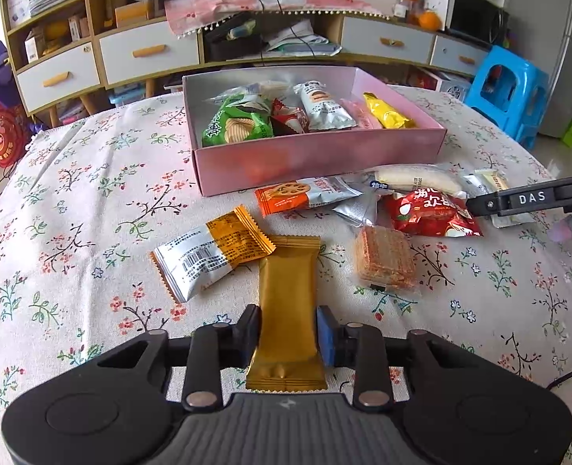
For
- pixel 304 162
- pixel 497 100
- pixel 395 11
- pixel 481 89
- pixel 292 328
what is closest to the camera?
pixel 292 328

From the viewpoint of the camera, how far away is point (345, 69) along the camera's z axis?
37.4cm

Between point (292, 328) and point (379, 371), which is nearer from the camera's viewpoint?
point (379, 371)

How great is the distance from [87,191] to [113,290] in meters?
0.128

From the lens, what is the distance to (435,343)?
0.264 feet

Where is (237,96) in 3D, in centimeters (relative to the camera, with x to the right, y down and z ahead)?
(-4.7, -13.2, 26.0)

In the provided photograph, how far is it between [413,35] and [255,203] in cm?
126.8

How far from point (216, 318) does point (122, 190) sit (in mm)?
158

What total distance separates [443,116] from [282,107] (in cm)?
29.1

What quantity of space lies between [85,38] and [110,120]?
2.597ft

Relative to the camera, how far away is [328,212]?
0.222 m

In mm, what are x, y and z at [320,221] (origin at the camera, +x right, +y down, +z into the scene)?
(25, -8, 216)

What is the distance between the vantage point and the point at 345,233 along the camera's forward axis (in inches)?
8.21

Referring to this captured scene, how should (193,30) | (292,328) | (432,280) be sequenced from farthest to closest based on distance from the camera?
(193,30) > (432,280) > (292,328)

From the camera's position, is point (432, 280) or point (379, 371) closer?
point (379, 371)

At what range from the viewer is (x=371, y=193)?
0.722 feet

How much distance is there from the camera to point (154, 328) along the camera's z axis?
0.154 m

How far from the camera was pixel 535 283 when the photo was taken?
0.184m

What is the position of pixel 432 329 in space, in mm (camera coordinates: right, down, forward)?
(92, 60, 160)

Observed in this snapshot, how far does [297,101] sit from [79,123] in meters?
0.324

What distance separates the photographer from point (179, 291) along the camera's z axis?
0.167 m

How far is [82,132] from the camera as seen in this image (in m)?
0.319

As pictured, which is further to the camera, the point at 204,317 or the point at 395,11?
the point at 395,11
